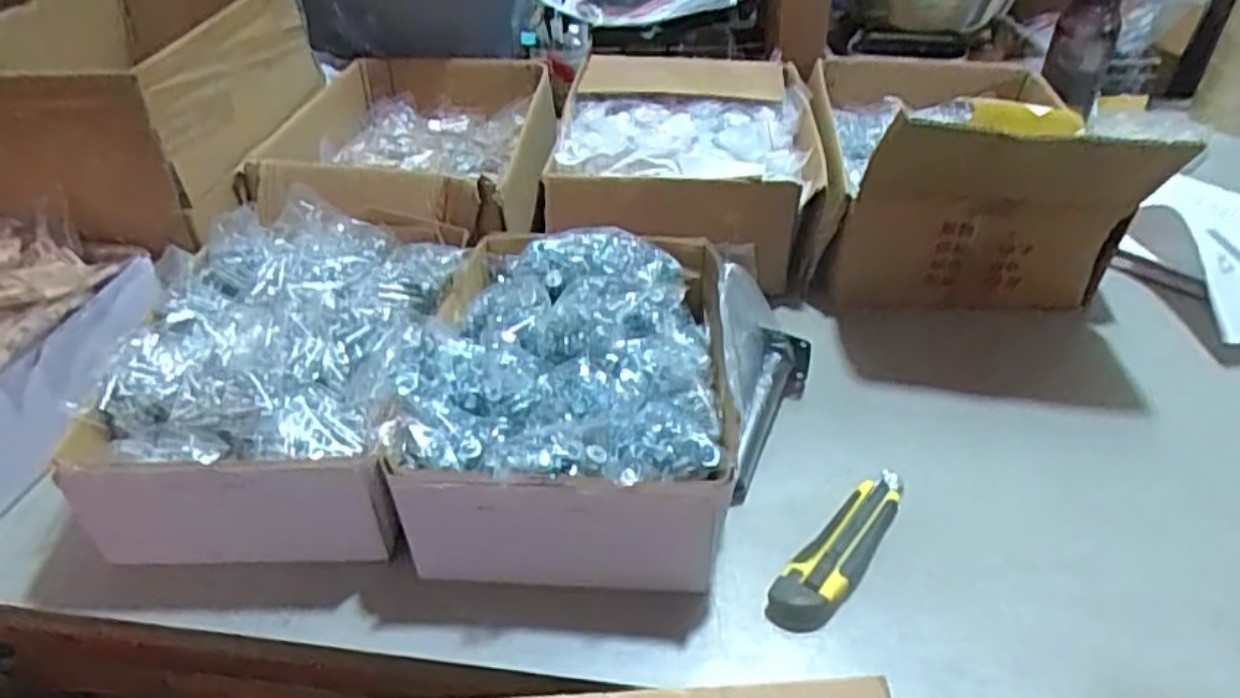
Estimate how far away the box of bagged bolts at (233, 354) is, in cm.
65.0
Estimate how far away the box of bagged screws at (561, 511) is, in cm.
63.3
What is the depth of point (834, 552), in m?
0.57
